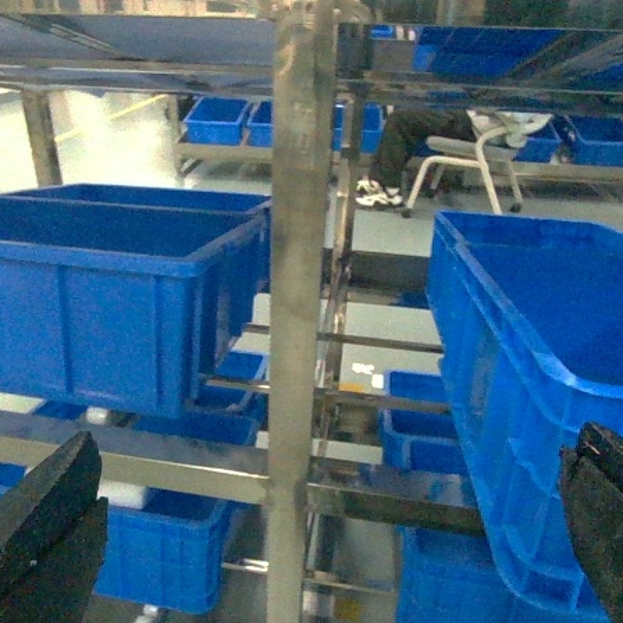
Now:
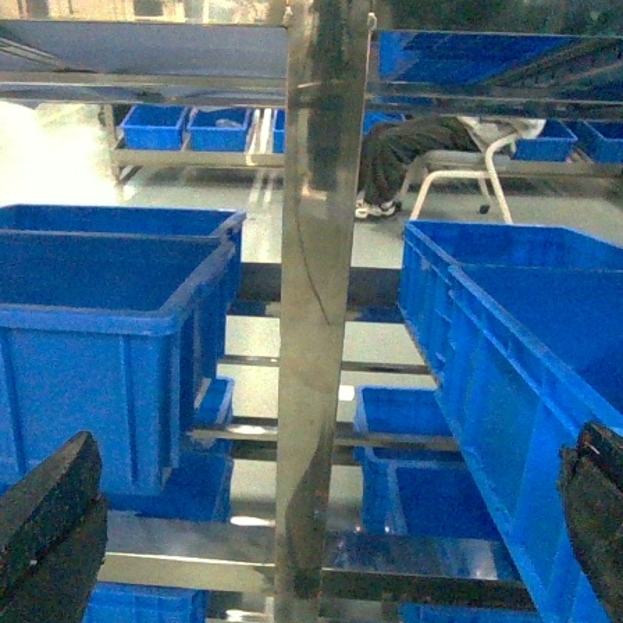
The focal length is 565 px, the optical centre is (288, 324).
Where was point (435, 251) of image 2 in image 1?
[452, 234]
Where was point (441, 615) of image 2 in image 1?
[433, 564]
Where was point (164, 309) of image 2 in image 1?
[191, 256]
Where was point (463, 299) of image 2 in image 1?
[462, 271]
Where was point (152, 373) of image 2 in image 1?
[177, 310]
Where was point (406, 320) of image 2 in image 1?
[430, 304]
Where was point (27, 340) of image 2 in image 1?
[78, 276]
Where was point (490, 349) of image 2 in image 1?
[476, 311]
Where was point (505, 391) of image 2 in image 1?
[482, 345]
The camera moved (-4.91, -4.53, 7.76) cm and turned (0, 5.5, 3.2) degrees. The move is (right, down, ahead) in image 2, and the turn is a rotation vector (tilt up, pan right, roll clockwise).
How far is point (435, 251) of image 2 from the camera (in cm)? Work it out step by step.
In image 1: (452, 234)
Lens distortion: small
Corrected for the turn = (452, 234) rotated by (0, -5.5, -3.2) degrees = (390, 229)
Shift in x = 390 - 435 = -45 px
Pixels from centre = 390 - 288 = 102 px
Depth = (focal length * move right - pixels from centre * move ahead) / shift = (565 * (-4.91) - 102 * 7.76) / (-45) = (-2774.15 - 791.52) / (-45) = -3565.67 / (-45) = 79.2 cm
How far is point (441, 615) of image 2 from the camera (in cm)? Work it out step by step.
In image 1: (433, 564)
Lens distortion: small
Corrected for the turn = (433, 564) rotated by (0, -5.5, -3.2) degrees = (389, 552)
Shift in y = 552 - 615 = -63 px
Pixels from centre = 552 - 324 = 228 px
Depth = (focal length * move down - pixels from centre * move ahead) / shift = (565 * (-4.53) - 228 * 7.76) / (-63) = (-2559.45 - 1769.28) / (-63) = -4328.73 / (-63) = 68.7 cm
